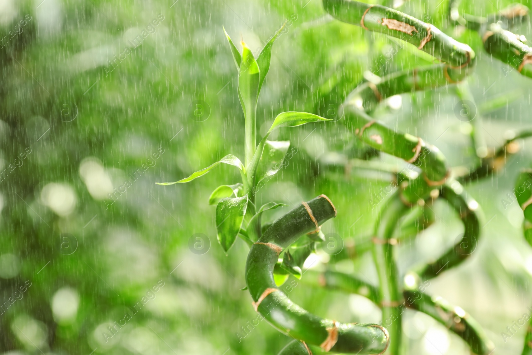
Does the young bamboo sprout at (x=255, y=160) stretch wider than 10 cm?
no
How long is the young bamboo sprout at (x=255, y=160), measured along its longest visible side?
~12.6 cm
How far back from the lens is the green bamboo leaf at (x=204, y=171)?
~26.9 cm
